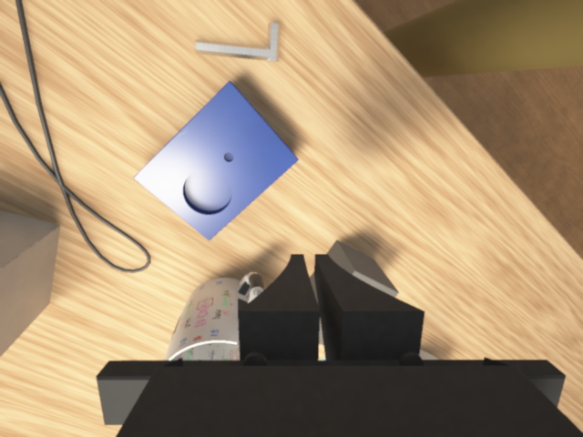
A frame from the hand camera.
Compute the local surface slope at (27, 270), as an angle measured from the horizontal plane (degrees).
90
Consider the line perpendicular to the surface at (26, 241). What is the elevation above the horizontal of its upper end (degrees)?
0
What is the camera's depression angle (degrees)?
66
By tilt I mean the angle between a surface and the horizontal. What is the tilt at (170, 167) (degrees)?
0
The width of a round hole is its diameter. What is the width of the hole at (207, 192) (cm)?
3
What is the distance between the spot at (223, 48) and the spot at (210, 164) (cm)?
7
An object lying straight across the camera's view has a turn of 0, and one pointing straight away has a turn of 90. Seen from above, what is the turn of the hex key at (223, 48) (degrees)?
4
